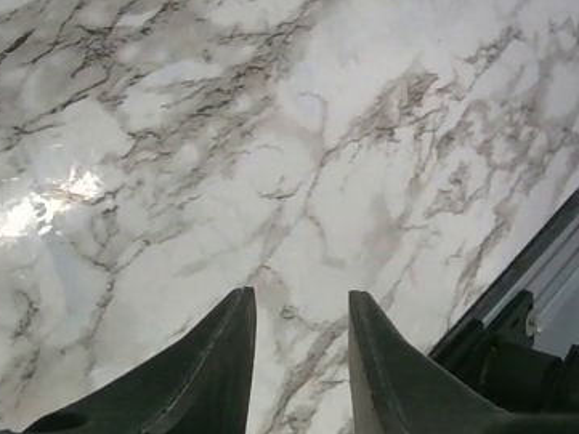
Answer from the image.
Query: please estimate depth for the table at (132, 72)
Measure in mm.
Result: Roughly 267 millimeters
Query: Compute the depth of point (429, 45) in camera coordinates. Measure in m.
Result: Roughly 0.427 meters
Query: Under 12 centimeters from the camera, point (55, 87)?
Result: No
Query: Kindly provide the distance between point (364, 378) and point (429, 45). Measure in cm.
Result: Roughly 37.4 centimeters
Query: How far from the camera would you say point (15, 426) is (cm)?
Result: Roughly 25.2 centimeters
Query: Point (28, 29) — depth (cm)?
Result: Roughly 23.3 centimeters
